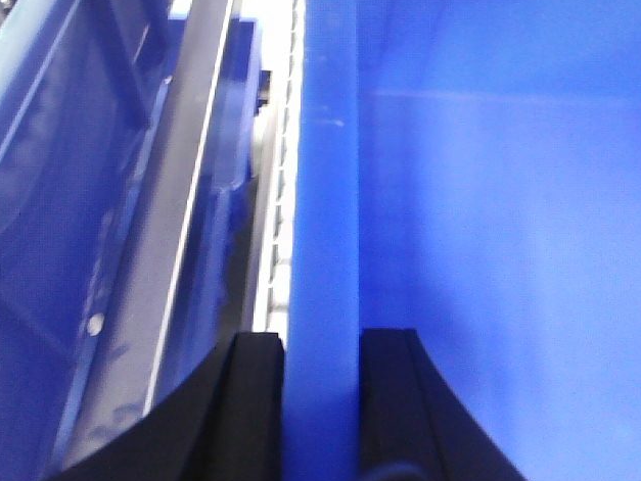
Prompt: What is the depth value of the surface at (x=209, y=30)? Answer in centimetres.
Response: 41.5

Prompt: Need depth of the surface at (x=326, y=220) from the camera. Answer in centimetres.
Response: 12.1

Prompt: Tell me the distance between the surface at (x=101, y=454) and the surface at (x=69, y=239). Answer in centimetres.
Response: 25.0

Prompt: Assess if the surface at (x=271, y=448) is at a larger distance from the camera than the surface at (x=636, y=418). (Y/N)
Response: N

